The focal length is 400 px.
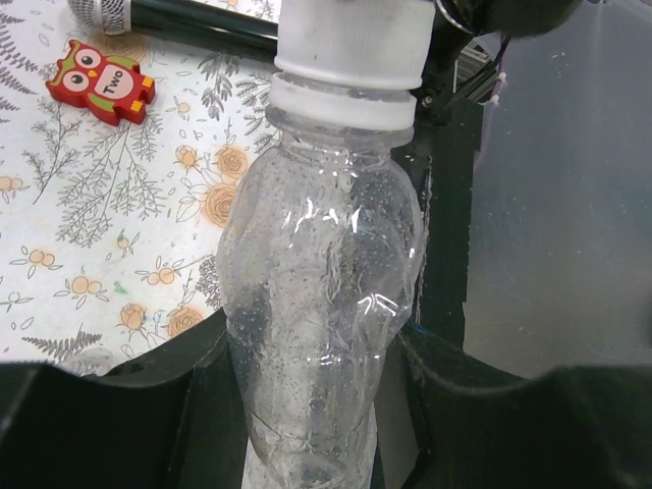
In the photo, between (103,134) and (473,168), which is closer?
(103,134)

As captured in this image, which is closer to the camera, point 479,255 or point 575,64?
point 479,255

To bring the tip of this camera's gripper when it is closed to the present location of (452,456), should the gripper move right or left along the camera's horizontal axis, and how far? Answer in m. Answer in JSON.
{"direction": "right", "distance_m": 0.022}

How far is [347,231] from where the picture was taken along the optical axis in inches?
3.17

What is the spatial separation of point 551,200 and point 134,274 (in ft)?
1.537

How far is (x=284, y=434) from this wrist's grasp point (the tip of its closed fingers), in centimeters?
6.2

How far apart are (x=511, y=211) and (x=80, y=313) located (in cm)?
43.9

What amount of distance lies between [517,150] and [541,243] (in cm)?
11.8

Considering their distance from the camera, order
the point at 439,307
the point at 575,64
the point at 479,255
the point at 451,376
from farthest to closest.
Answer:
1. the point at 575,64
2. the point at 479,255
3. the point at 439,307
4. the point at 451,376

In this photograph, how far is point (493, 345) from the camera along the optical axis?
15.92 inches

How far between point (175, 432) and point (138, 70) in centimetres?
35.0

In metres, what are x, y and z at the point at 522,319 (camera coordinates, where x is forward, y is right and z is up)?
(0.425, 0.219, -0.076)

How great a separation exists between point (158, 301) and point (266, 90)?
221mm

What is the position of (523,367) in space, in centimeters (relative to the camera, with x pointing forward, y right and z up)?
(41.1, 21.3, -12.3)

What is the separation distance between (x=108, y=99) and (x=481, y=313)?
394 mm

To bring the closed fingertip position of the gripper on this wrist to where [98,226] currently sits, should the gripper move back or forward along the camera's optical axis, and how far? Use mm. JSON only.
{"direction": "forward", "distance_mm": 159}

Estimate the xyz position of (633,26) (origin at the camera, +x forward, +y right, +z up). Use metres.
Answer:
(0.636, 0.506, 0.355)

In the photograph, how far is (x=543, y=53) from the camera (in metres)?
0.547

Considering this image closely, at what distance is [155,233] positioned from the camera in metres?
0.321

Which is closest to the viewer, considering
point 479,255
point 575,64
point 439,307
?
point 439,307

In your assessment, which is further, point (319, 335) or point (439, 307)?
point (439, 307)

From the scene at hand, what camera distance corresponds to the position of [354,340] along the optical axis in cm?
8.5

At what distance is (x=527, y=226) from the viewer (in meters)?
0.459

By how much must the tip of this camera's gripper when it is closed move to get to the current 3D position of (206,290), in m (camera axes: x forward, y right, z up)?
(0.175, -0.089, -0.017)

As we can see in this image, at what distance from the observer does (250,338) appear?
87mm

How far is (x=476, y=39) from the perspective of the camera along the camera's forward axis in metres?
0.509

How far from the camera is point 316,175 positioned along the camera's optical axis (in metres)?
0.080
